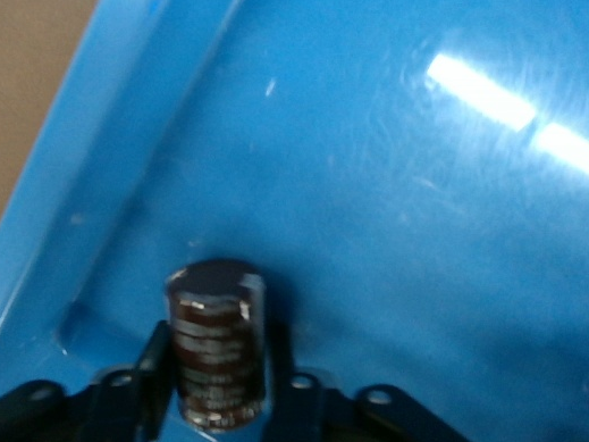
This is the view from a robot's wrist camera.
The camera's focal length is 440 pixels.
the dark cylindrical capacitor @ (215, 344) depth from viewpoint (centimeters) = 12.8
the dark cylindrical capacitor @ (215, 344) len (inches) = 2.1
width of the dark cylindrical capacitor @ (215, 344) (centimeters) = 2.8
